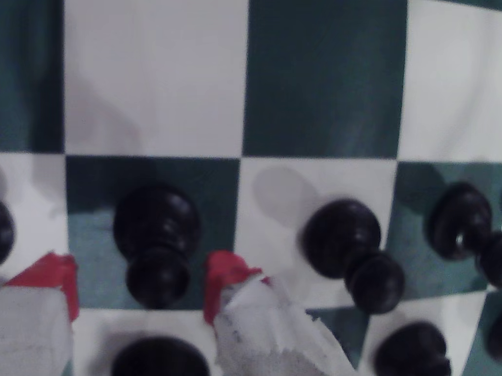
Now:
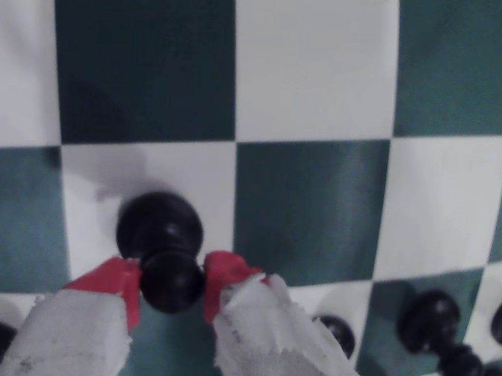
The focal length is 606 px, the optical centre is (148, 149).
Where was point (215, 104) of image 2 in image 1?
out of view
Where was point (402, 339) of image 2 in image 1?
[432, 242]
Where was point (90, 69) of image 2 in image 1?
out of view
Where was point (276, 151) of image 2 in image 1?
out of view
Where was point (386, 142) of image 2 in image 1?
[403, 2]
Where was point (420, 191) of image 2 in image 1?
[441, 61]
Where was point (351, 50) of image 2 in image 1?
out of view
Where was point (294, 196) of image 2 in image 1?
[311, 49]
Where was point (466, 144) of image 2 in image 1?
[483, 18]
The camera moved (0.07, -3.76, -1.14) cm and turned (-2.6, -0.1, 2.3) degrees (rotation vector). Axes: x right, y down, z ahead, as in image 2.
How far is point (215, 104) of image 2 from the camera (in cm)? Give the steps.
In image 1: out of view, so can't triangulate
Depth by eye ≈ 12.2 cm
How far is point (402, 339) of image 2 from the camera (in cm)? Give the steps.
In image 1: (432, 242)
Lens distortion: too large to triangulate
Depth by eye ≈ 14.0 cm
